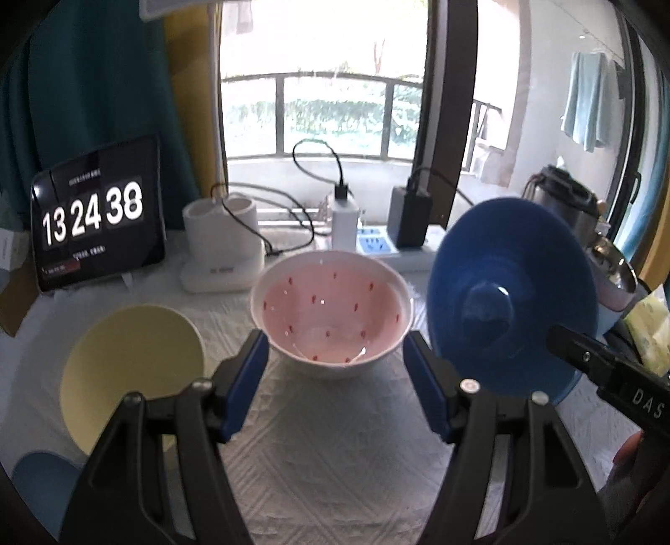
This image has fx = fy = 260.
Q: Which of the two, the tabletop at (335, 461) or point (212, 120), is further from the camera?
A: point (212, 120)
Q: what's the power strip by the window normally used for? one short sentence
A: it's used to plug in and power several devices from one outlet.
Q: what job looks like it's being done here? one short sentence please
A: it looks like bowls are being moved or arranged on a table using grippers.
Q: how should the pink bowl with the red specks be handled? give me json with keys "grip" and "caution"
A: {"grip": "hold it gently by the rim", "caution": "don't squeeze hard or drop it, as it may be breakable"}
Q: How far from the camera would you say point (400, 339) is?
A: 15.4 centimetres
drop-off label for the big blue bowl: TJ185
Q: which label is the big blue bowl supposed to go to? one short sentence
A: the big blue bowl should go to TJ185.
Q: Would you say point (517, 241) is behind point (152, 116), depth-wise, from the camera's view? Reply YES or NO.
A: NO
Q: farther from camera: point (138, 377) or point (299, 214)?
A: point (299, 214)
